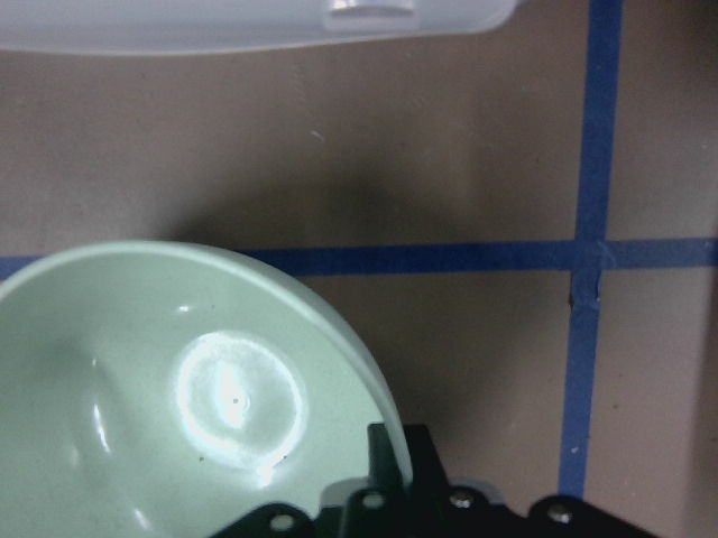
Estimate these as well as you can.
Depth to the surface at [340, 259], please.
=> Estimated at 0.180 meters.
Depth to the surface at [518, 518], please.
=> Estimated at 0.109 meters.
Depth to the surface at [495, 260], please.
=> Estimated at 0.177 meters.
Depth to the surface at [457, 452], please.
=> Estimated at 0.196 meters.
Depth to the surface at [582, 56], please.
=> Estimated at 0.160 meters.
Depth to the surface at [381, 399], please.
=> Estimated at 0.140 meters.
